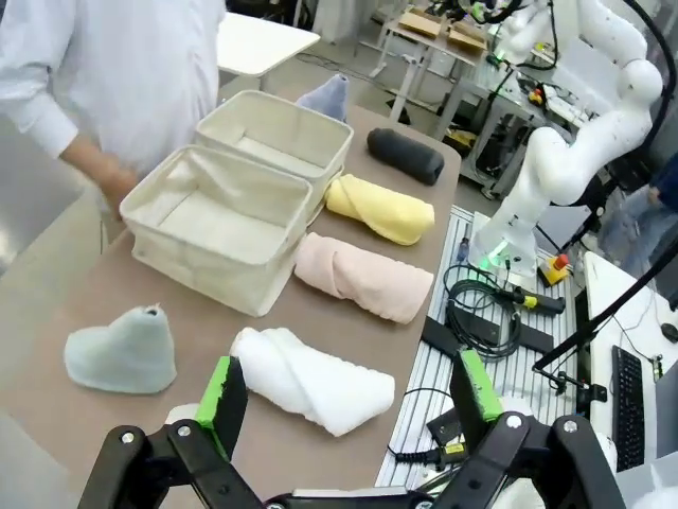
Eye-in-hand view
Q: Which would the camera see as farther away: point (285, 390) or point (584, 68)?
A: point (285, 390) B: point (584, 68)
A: B
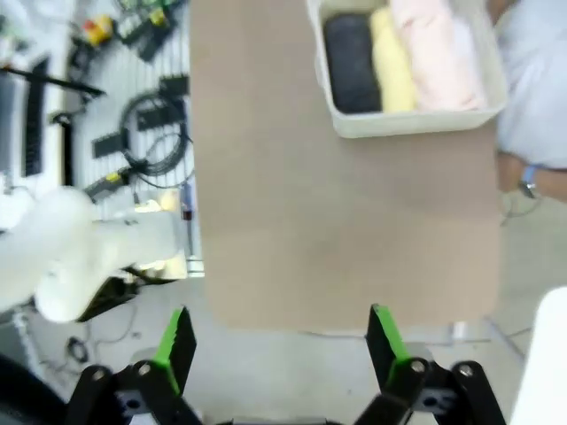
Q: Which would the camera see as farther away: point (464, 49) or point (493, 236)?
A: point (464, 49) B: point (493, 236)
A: B
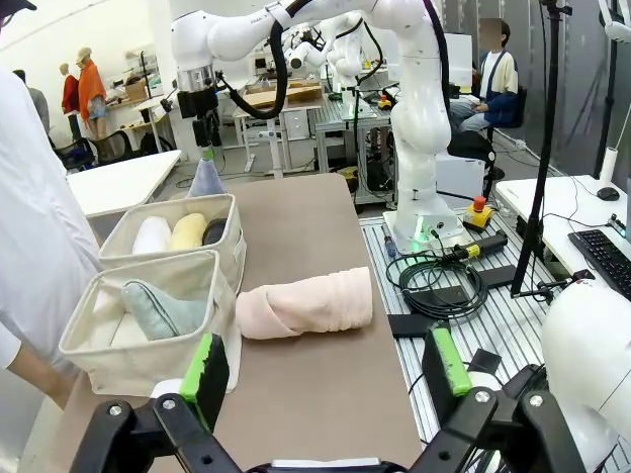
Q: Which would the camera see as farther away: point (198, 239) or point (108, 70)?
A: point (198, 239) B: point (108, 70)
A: B
